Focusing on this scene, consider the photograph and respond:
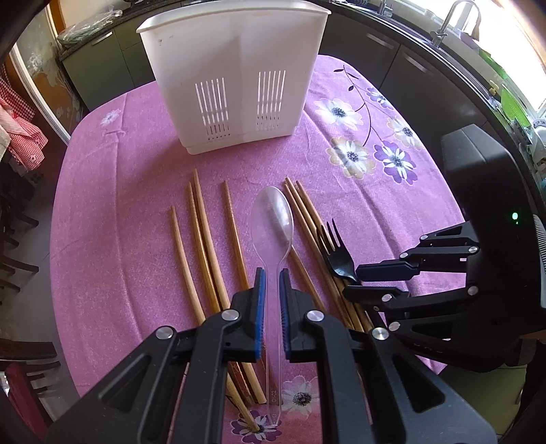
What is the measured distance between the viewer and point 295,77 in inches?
6.04

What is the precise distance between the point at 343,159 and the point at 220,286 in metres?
0.19

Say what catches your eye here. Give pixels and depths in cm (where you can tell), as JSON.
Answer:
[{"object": "purple flowered tablecloth", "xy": [112, 219], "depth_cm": 18.8}, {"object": "clear plastic spoon", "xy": [272, 219]}, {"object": "fork", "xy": [336, 253], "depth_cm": 18.2}, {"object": "white slotted utensil caddy", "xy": [235, 78], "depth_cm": 14.1}]

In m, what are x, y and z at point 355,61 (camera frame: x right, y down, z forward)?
(0.364, -0.703, 0.652)

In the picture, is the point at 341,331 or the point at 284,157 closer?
the point at 341,331

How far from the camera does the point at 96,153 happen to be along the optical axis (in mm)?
220

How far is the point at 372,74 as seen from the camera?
631 mm

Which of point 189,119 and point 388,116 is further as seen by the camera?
point 388,116

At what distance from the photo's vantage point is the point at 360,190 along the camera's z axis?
0.22 metres

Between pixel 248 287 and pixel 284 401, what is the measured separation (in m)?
0.12

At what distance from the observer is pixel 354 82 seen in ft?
1.00

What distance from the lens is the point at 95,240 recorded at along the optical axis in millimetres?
178

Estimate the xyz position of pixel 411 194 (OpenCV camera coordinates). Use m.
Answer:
(0.181, -0.038, 0.224)

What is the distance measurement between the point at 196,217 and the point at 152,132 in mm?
154

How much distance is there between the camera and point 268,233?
135mm

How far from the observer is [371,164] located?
23.4 cm

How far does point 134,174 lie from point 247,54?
7.25 inches
